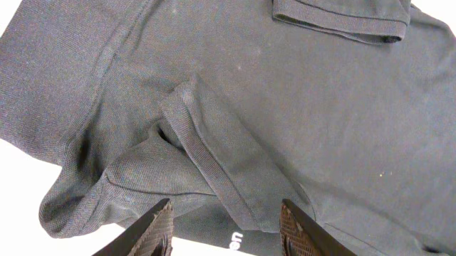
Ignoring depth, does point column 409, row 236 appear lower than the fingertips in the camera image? Yes.
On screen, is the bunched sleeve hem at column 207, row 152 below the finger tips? No.
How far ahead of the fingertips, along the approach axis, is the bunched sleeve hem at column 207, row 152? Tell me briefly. It's 8.4 cm.
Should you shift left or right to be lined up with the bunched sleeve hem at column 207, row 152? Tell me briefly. My answer: left.
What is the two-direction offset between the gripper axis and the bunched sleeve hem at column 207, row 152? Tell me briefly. The gripper should go 1.6 cm left and 2.5 cm down.
